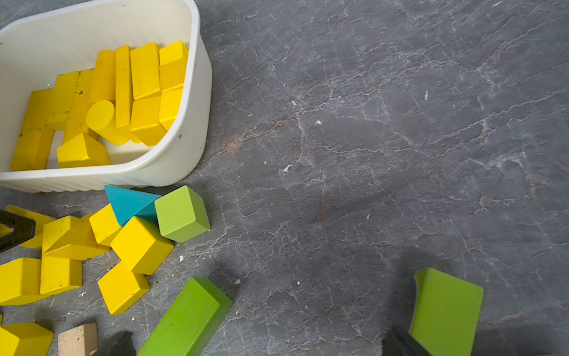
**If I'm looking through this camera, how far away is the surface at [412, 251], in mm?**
202 mm.

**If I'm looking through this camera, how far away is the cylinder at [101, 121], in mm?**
242 mm.

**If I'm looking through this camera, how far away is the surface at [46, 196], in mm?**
261 mm.

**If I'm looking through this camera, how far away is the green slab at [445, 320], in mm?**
160 mm.

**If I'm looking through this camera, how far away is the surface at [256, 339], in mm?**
193 mm.

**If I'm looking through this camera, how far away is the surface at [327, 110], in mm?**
252 mm.

